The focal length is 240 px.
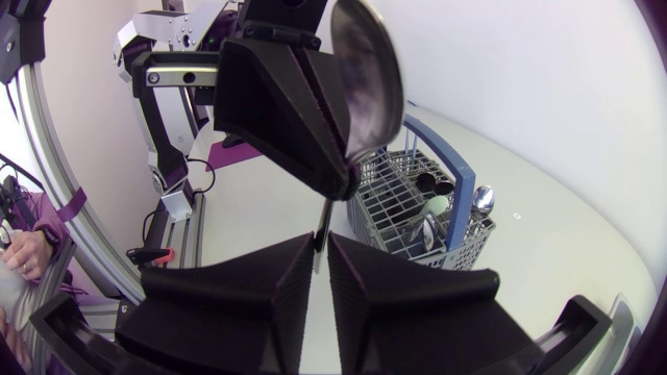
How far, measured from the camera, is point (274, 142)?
9.8cm

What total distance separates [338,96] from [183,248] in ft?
1.396

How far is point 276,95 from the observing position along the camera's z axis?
81 mm

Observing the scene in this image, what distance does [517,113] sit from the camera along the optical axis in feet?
1.723

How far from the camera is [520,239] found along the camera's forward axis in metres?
0.321

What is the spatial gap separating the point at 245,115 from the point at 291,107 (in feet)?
0.152

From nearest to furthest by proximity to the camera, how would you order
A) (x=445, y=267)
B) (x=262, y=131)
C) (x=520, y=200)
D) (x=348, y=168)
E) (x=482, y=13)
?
(x=348, y=168), (x=262, y=131), (x=445, y=267), (x=520, y=200), (x=482, y=13)

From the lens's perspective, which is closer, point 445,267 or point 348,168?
point 348,168

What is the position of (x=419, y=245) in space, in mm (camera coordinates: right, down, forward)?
(99, 72, 224)

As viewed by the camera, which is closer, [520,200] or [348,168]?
[348,168]

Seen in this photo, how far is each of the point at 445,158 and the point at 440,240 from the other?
86mm

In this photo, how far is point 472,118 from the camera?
0.715 metres

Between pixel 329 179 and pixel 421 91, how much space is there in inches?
40.43

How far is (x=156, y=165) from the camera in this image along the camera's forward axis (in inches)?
14.95

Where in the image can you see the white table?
(584, 240)

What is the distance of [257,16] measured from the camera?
0.116m

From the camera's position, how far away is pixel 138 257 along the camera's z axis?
318 millimetres

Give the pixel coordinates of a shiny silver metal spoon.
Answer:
(367, 72)

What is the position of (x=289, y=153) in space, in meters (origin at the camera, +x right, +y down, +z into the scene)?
(-0.013, -0.008, 0.090)
